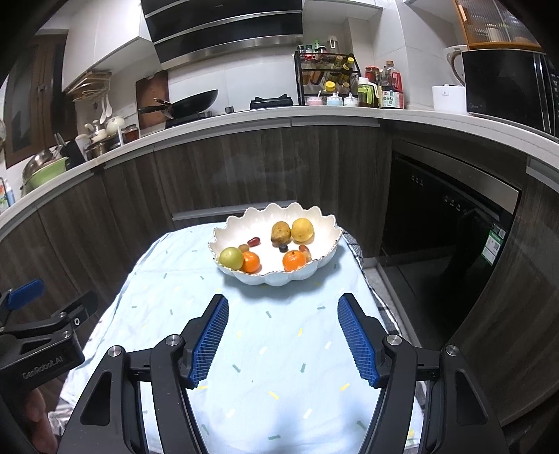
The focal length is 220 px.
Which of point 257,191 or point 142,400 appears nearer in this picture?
point 142,400

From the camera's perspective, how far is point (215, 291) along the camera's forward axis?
409 millimetres

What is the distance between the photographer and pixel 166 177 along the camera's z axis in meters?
0.81

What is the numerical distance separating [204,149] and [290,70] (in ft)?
2.58

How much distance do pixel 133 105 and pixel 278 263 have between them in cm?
154.8

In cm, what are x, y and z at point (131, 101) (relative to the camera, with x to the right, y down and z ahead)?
(-106.1, -98.1, 99.3)

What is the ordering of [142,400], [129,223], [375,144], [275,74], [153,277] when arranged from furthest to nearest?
[275,74] → [129,223] → [375,144] → [153,277] → [142,400]

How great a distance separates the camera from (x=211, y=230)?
625 millimetres

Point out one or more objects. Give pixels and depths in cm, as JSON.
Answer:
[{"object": "scalloped white bowl", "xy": [280, 278], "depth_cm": 35.2}]

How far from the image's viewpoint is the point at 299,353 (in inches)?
11.06

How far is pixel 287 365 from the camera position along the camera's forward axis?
0.27 metres

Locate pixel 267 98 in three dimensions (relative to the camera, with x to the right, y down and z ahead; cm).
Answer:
(-9.4, -86.8, 109.9)

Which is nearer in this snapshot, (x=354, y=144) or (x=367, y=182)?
(x=354, y=144)

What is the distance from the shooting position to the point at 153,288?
414mm

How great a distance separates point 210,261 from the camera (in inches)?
19.42

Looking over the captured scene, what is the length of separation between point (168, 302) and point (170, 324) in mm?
59

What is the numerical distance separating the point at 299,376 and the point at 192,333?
9.02 inches

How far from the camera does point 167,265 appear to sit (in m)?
0.49
